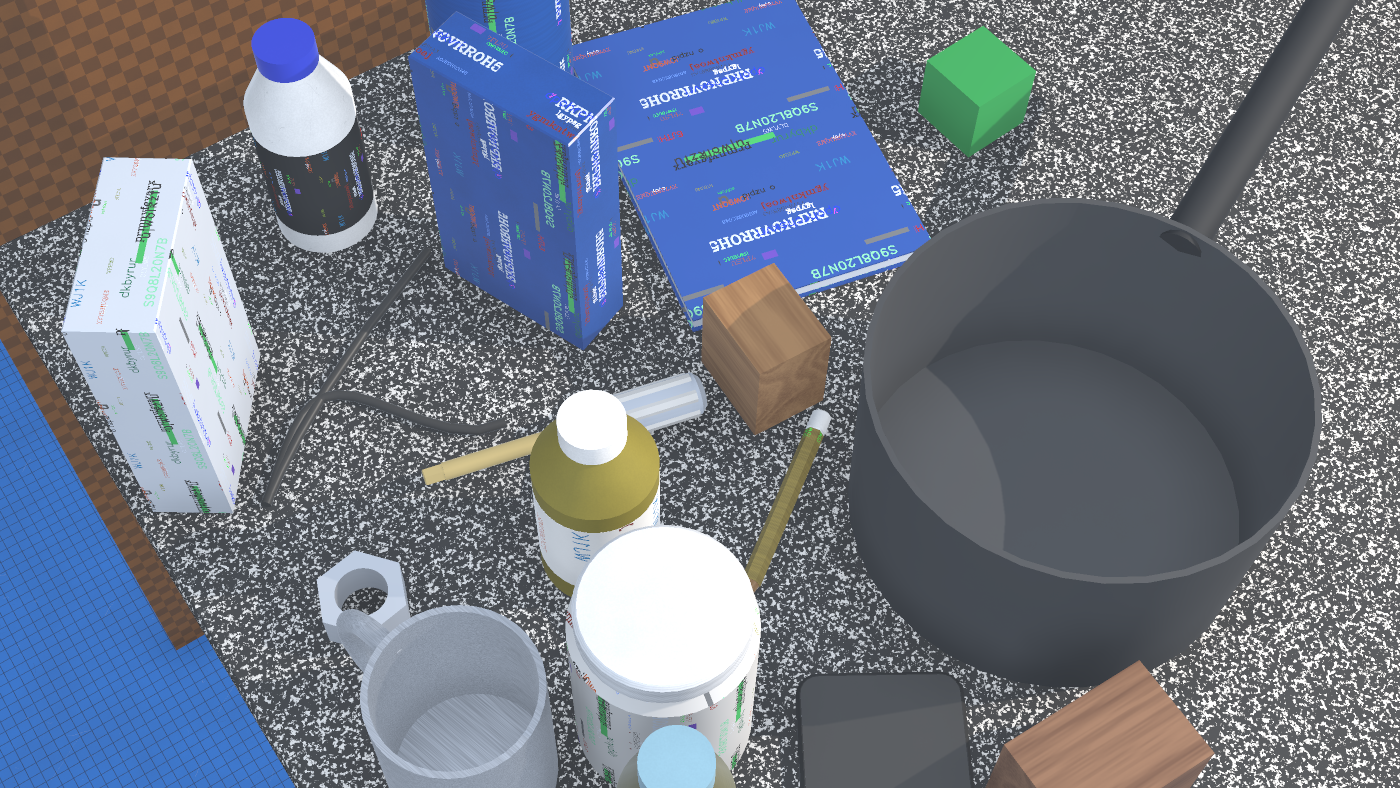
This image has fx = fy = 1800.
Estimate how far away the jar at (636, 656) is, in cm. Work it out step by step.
True size ≈ 7.7 cm
Edge pixels: (569, 664), (759, 642)
Apparent size = √((759 - 569)² + (664 - 642)²) = 191 px
Distance from the camera = focal length · true size / apparent size = 1800 · 7.7 / 191 = 72.6 cm
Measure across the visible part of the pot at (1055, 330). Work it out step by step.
True size ≈ 19.3 cm
Edge pixels: (873, 315), (1309, 352)
Apparent size = √((1309 - 873)² + (352 - 315)²) = 438 px
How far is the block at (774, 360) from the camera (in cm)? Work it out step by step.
True size ≈ 7.7 cm
Edge pixels: (722, 288), (808, 407)
Apparent size = √((808 - 722)² + (407 - 288)²) = 147 px
Distance from the camera = focal length · true size / apparent size = 1800 · 7.7 / 147 = 94.3 cm
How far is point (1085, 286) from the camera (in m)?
0.89
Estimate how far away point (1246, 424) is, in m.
0.86
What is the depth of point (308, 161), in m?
0.90
